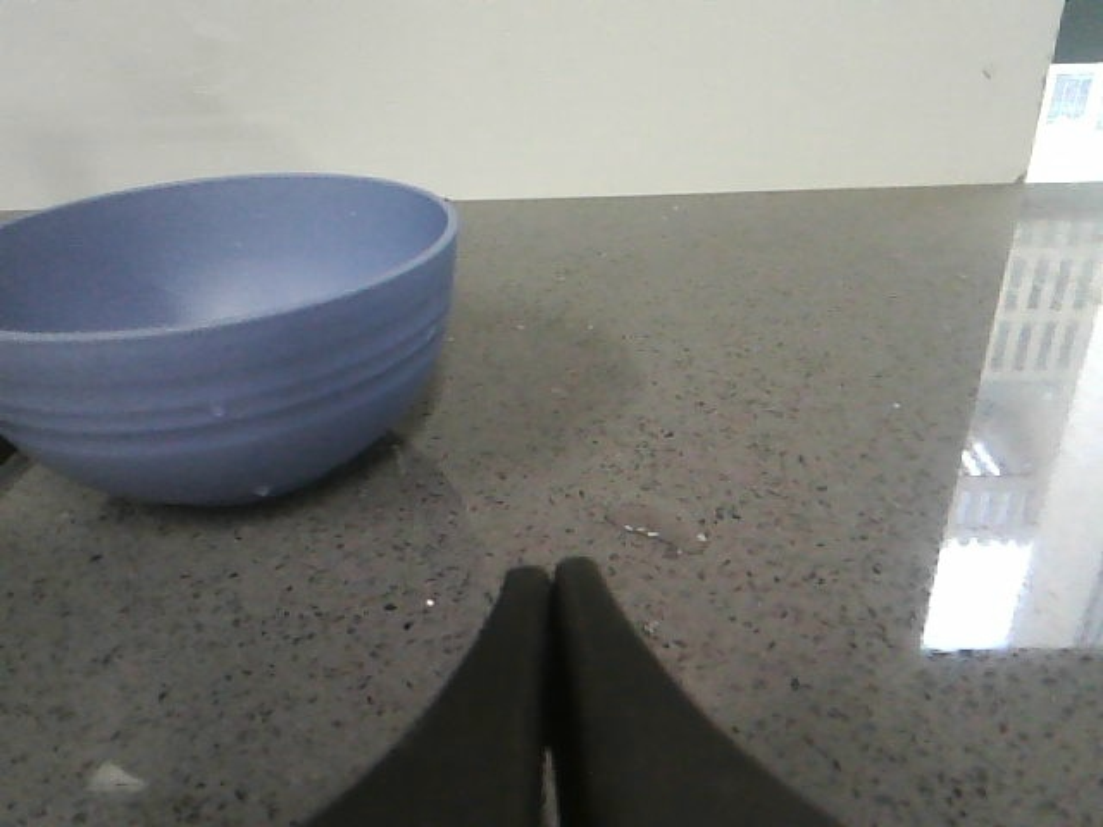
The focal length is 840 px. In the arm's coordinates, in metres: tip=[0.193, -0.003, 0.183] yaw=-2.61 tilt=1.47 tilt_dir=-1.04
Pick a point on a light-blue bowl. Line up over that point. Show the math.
Light-blue bowl: pixel (216, 329)
Spot straight below the gripper: below the picture
Offset right in the picture ~ -0.074 m
Offset up in the picture ~ 0.087 m
Picture right, in the arm's axes = (cos(yaw), sin(yaw)) = (cos(-2.61), sin(-2.61)) = (-0.862, -0.507)
Picture up, in the arm's axes = (-sin(yaw), cos(yaw)) = (0.507, -0.862)
Move = offset right * picture right + offset up * picture up = -0.074 * (-0.862, -0.507) + 0.087 * (0.507, -0.862) = (0.108, -0.037) m
New position = tip + move = (0.193, -0.003) + (0.108, -0.037) = (0.301, -0.040) m
Distance to move = sqrt(0.108**2 + (-0.037)**2) = 0.114 m
Lined up already (within 0.02 m)? 0.114 >= 0.02, so no
